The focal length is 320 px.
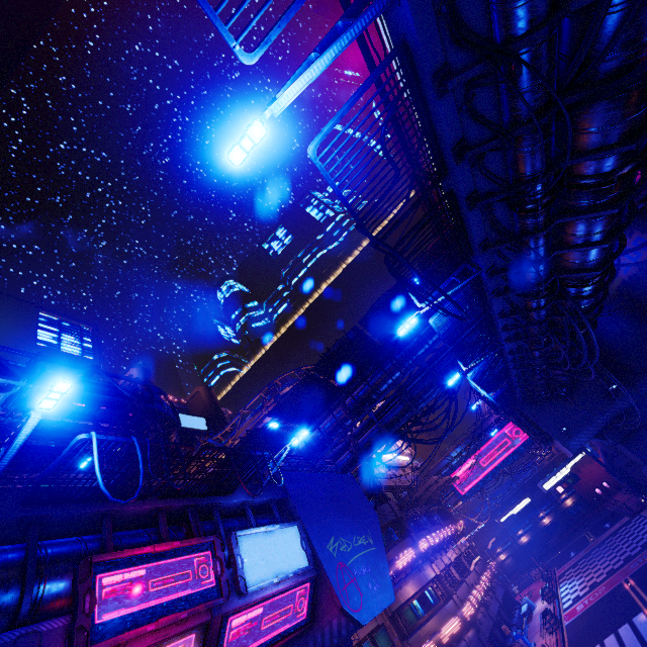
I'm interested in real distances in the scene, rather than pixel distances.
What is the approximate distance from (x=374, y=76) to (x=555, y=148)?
5007mm

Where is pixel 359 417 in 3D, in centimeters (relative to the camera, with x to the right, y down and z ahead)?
(252, 657, 2273)

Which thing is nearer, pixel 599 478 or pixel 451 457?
pixel 451 457

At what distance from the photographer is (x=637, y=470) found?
1427 inches

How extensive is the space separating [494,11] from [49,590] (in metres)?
13.1

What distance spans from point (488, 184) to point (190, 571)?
40.1ft

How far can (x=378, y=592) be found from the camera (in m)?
13.3

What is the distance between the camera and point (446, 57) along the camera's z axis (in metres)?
5.34

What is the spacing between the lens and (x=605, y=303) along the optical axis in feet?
96.0

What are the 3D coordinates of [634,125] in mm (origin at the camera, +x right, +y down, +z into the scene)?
(5972, -3797, 6215)

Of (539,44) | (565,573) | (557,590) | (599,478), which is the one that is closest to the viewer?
(539,44)

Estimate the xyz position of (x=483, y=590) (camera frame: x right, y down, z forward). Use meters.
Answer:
(13.77, 22.98, 27.80)

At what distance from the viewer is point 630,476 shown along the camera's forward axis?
3916 centimetres

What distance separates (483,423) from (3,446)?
155ft

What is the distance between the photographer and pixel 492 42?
4855 millimetres

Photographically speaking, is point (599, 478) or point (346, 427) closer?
point (346, 427)

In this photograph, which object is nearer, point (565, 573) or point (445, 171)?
point (445, 171)

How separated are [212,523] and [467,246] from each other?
11898 mm

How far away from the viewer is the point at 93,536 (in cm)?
797

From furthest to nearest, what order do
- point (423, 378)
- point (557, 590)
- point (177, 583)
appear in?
point (557, 590), point (423, 378), point (177, 583)

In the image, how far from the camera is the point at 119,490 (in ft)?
28.6

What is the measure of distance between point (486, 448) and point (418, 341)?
31.3m

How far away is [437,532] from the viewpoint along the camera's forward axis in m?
30.0
